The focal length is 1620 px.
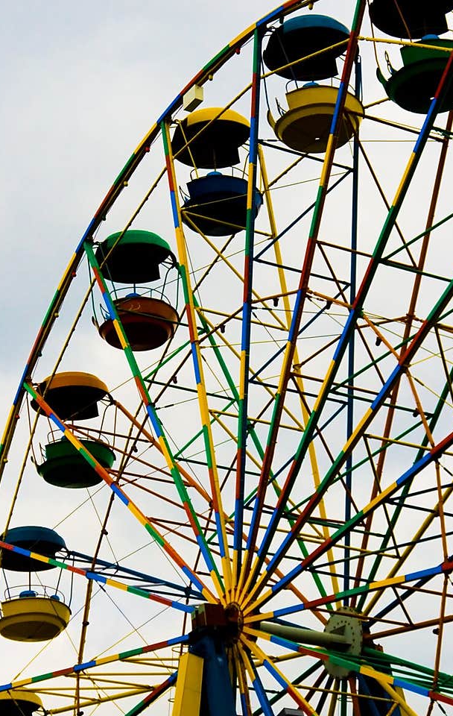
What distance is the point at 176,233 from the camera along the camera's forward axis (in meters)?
22.6

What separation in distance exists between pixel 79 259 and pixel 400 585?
26.5 feet

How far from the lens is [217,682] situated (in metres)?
19.2

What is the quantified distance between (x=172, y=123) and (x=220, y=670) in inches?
320

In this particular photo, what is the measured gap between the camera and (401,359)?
18226 mm

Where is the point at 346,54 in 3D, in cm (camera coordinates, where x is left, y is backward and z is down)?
(-136, -1863, -345)

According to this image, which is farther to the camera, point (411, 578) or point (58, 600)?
point (58, 600)

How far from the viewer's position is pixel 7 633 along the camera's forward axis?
24.1m

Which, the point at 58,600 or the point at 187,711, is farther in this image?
the point at 58,600

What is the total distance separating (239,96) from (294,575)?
259 inches

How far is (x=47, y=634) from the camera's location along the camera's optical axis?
24.1m

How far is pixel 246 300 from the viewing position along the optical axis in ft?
66.5

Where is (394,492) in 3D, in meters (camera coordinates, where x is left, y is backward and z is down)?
(-1.90, -18.34, 1.52)

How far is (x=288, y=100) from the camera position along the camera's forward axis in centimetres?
2154

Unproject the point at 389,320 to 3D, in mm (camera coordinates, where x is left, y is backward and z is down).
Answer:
(-2053, -20554, -474)

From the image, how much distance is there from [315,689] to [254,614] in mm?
1164

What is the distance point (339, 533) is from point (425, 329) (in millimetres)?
2848

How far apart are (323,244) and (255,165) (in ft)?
4.86

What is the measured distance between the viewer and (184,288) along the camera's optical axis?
22.3 m

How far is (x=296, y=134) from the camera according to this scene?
21624 millimetres

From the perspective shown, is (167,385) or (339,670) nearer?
(339,670)
